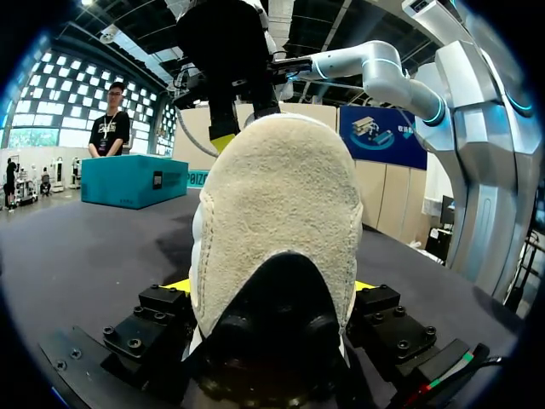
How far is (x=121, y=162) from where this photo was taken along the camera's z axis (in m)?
0.341

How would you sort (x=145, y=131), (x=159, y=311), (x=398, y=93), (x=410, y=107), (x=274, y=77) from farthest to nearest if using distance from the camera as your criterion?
(x=145, y=131) > (x=410, y=107) > (x=398, y=93) > (x=274, y=77) > (x=159, y=311)

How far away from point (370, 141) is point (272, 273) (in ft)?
6.709

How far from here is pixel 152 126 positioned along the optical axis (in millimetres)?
5560

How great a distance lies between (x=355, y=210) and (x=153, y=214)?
1.390ft

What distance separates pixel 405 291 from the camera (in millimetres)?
147

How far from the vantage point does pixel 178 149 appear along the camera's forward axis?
241.6 centimetres

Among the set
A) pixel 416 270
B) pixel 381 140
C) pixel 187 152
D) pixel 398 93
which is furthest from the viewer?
pixel 187 152

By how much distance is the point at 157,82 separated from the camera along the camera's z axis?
449.6 centimetres

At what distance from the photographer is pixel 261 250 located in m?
0.056

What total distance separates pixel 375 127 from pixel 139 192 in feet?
6.815

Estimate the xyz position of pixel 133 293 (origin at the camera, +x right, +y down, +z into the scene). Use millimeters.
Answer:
(-118, 73, 108)

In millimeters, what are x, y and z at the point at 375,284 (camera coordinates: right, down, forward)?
(122, 88, 170)

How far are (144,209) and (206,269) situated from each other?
1.481ft

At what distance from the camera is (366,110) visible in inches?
62.41

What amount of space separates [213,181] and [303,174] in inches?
1.26

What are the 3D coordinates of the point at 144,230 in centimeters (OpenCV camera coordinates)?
(-21.8, 3.7, 25.3)

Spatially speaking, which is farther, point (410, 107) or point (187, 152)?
point (187, 152)

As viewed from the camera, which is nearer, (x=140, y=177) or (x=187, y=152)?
(x=140, y=177)

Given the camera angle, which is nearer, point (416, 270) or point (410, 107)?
point (416, 270)

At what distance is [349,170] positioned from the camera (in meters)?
0.062

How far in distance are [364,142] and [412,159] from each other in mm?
570

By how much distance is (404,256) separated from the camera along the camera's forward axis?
254mm
